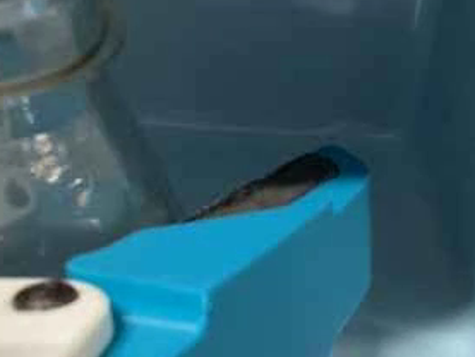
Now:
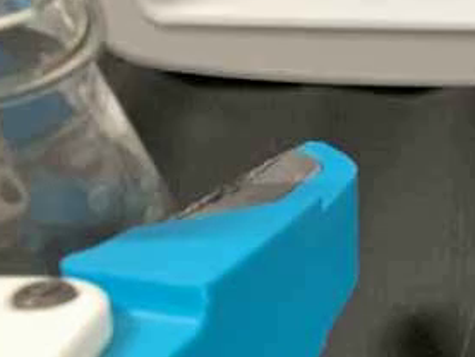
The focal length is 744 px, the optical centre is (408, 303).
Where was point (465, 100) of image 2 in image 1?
out of view
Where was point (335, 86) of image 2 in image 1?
out of view
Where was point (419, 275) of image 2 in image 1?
out of view
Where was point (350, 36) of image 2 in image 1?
out of view
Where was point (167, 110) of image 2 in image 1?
out of view
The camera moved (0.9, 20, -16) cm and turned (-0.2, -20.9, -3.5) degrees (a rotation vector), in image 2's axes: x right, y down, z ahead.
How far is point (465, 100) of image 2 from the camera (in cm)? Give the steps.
Match in image 1: out of view, so can't triangulate
Depth ≈ 32.6 cm
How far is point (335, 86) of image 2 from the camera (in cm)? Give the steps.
Match in image 1: out of view, so can't triangulate
Depth ≈ 33.9 cm
